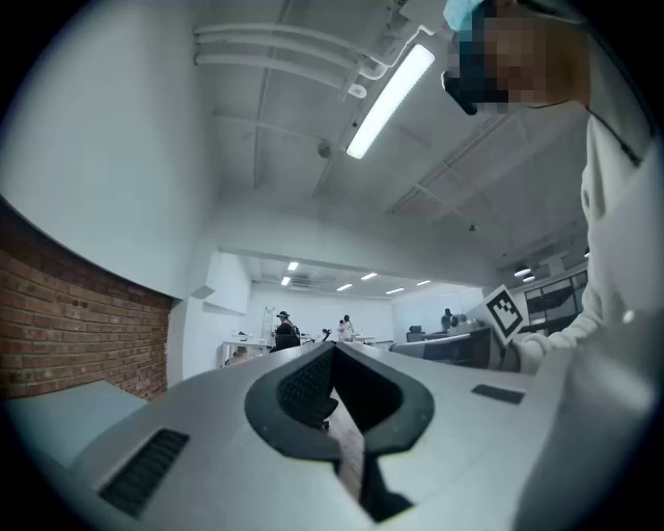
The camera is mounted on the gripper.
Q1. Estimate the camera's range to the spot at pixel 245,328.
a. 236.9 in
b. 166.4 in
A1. a.

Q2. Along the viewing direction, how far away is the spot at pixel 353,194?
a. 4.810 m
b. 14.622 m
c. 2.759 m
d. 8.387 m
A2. c.

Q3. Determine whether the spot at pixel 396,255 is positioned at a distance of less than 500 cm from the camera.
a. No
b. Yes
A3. b.

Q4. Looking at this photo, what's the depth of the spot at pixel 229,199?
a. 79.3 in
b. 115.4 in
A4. a.

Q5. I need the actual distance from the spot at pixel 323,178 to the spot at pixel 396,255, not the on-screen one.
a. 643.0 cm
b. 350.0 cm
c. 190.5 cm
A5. c.

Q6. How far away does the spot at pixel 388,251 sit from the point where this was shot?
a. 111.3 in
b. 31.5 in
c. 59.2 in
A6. a.

